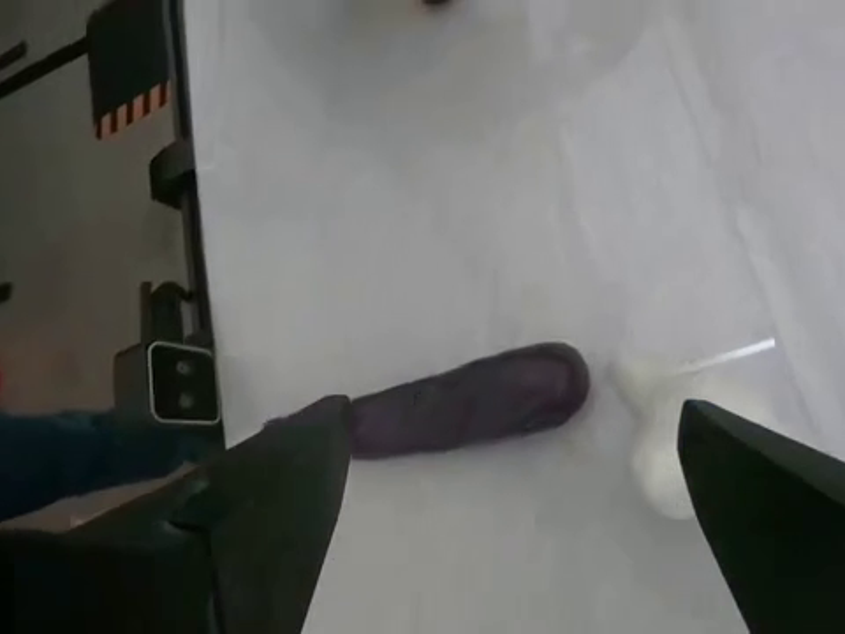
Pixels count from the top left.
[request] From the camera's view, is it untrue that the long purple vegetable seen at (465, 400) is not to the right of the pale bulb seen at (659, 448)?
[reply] no
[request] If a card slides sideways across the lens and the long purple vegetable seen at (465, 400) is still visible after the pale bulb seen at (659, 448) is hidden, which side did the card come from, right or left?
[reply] right
